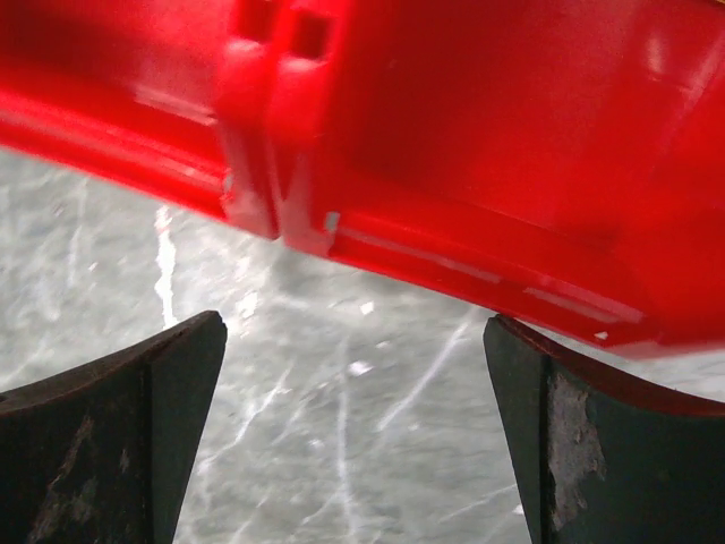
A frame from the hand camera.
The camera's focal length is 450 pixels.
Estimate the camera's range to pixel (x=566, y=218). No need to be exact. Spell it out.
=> sixteen centimetres
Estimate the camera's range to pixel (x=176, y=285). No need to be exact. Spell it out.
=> eighteen centimetres
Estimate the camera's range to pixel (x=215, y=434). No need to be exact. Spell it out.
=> twenty-one centimetres
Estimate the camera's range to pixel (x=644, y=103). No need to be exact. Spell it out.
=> fourteen centimetres
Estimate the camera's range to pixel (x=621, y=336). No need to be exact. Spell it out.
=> thirteen centimetres
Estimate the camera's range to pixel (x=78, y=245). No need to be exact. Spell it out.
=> eighteen centimetres
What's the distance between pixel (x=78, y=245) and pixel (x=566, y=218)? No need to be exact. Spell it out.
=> nineteen centimetres
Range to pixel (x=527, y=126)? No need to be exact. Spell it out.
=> fifteen centimetres
